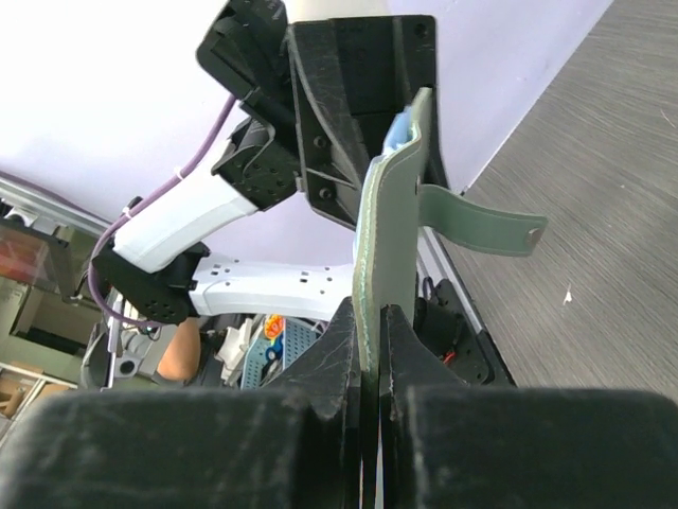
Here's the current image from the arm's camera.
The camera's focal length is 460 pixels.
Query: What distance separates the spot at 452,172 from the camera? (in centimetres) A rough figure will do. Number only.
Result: 79
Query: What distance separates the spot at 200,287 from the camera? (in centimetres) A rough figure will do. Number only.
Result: 53
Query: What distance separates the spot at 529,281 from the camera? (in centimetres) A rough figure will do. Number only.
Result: 51
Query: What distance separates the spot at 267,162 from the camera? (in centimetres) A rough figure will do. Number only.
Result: 37
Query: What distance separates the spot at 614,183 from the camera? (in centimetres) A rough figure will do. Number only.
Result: 45
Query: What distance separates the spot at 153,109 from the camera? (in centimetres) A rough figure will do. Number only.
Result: 70
